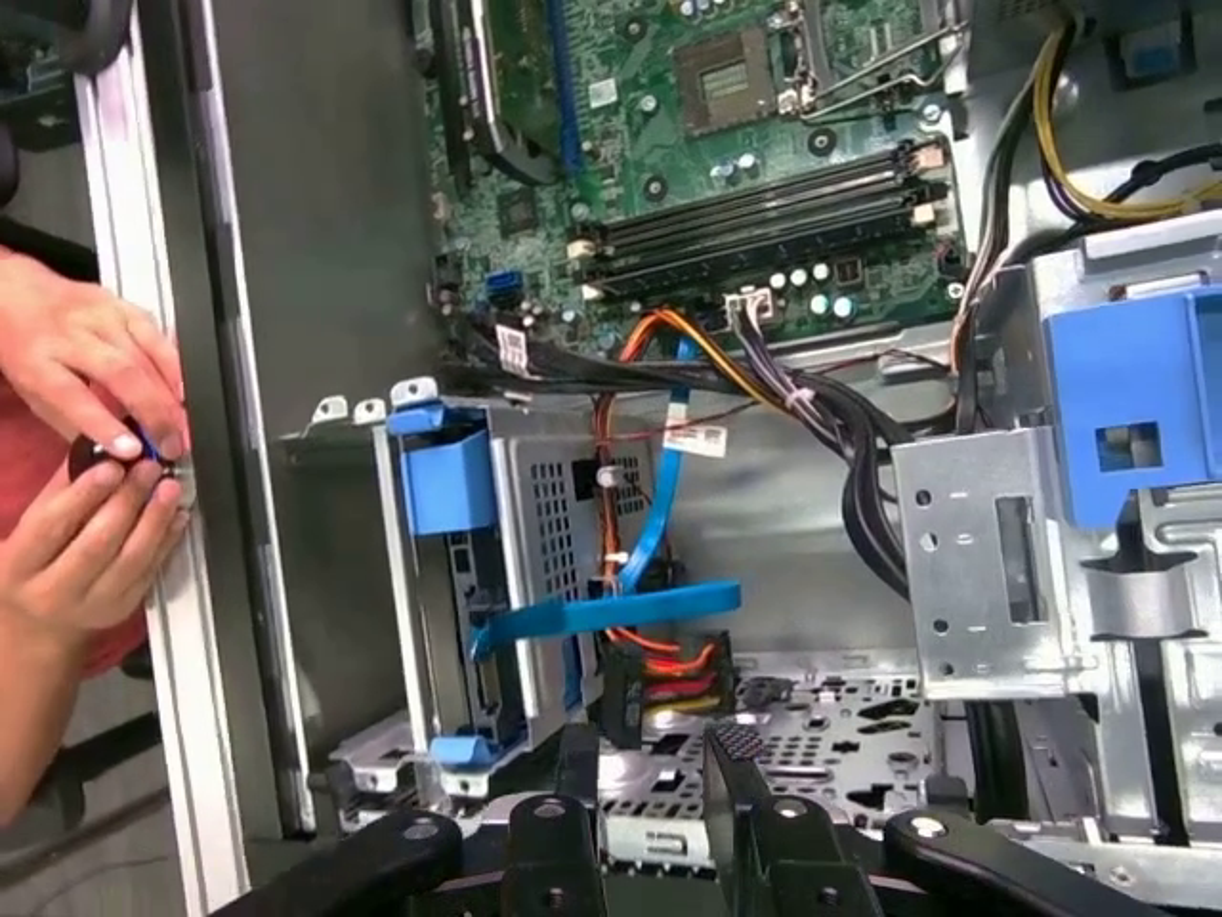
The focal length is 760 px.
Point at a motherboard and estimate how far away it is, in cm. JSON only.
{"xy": [701, 157], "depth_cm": 34.0}
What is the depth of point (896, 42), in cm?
30.5
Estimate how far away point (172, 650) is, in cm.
51.8
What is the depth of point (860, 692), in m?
0.314
